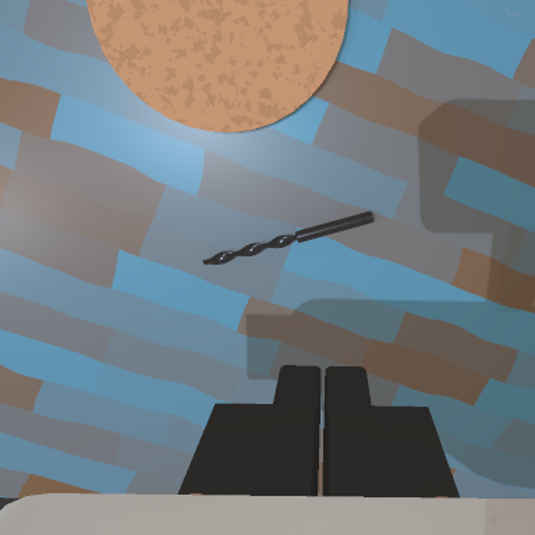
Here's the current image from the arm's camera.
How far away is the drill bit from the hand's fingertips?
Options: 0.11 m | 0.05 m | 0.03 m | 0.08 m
0.08 m
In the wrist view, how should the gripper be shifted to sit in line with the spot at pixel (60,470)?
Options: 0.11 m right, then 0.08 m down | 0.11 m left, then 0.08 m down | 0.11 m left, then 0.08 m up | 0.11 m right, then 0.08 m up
0.11 m left, then 0.08 m down
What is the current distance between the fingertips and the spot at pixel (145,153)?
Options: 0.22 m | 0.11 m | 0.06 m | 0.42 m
0.11 m
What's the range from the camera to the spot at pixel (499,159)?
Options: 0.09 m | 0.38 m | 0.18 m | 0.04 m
0.18 m
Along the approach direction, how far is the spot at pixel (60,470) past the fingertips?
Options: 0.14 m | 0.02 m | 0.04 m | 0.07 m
0.07 m
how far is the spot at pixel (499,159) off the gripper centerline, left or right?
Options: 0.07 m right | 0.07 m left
0.07 m right
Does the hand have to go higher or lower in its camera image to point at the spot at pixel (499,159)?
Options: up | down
up
